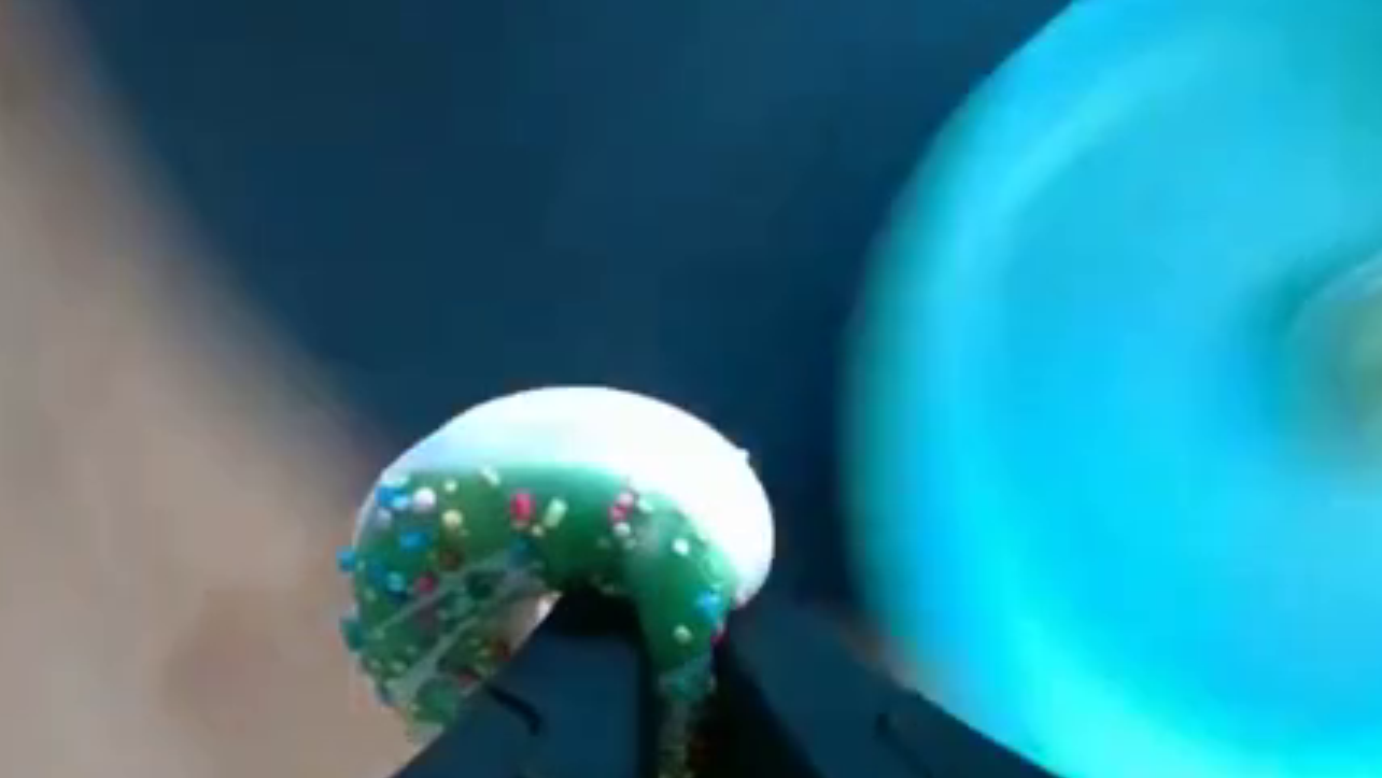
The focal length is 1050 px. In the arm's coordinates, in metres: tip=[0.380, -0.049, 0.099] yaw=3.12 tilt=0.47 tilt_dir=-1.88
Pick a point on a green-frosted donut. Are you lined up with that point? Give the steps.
Green-frosted donut: pixel (556, 553)
Where the gripper would land: (558, 560)
Gap right in the image ≈ -0.015 m
Gap up in the image ≈ 0.006 m
Image right, in the arm's axes = (cos(yaw), sin(yaw)) = (cos(3.12), sin(3.12)) = (-1.000, 0.022)
Image up, in the arm's axes = (-sin(yaw), cos(yaw)) = (-0.022, -1.000)
Move = gap right × image right + gap up × image up = -0.015 × (-1.000, 0.022) + 0.006 × (-0.022, -1.000) = (0.015, -0.006) m
Target = tip + move = (0.380, -0.049) + (0.015, -0.006) = (0.395, -0.055) m
Length of the move = √(0.015² + (-0.006)²) = 0.016 m
Lined up (within 0.02 m)? 0.016 < 0.02, so yes
